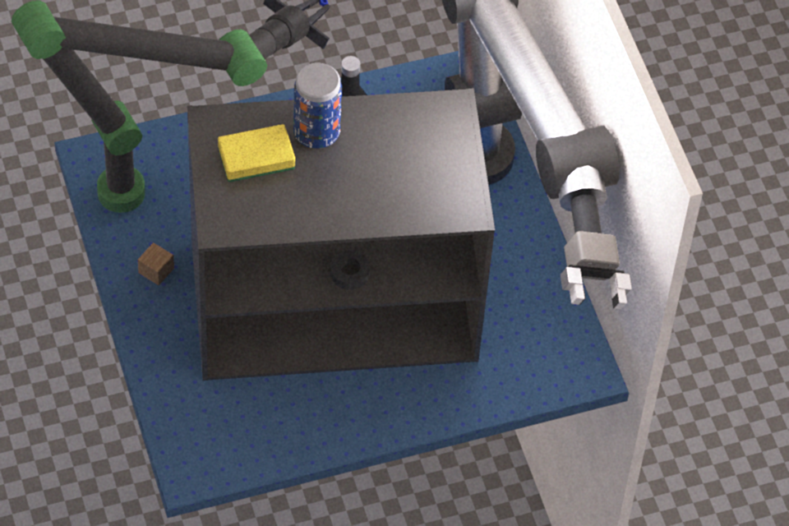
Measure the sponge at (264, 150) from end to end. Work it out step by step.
True size ≈ 10.6 cm
Edges: (222, 159), (290, 146)
Size in the image = √((290 - 222)² + (159 - 146)²) = 69 px
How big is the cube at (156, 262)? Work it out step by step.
True size ≈ 5.5 cm
Edges: (147, 278), (164, 250)
Size in the image = √((164 - 147)² + (278 - 250)²) = 33 px
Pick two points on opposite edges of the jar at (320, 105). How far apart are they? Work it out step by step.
True size ≈ 7.1 cm
Edges: (293, 104), (340, 106)
Size in the image = √((340 - 293)² + (106 - 104)²) = 47 px
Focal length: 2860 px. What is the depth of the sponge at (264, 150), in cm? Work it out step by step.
Depth = focal length · true size / size in the image = 2860 · 10.6 / 69 = 439.4 cm
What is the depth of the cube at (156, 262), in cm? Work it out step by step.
Depth = focal length · true size / size in the image = 2860 · 5.5 / 33 = 476.7 cm
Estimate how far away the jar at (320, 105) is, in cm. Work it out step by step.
Depth = focal length · true size / size in the image = 2860 · 7.1 / 47 = 432.0 cm
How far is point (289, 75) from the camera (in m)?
6.09
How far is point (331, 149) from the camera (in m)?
4.43
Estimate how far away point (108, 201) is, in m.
4.79
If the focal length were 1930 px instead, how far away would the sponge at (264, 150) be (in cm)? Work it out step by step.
Depth = focal length · true size / size in the image = 1930 · 10.6 / 69 = 296.5 cm
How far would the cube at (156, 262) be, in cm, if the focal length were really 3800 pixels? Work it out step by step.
Depth = focal length · true size / size in the image = 3800 · 5.5 / 33 = 633.3 cm
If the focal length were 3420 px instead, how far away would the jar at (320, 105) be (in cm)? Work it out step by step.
Depth = focal length · true size / size in the image = 3420 · 7.1 / 47 = 516.6 cm
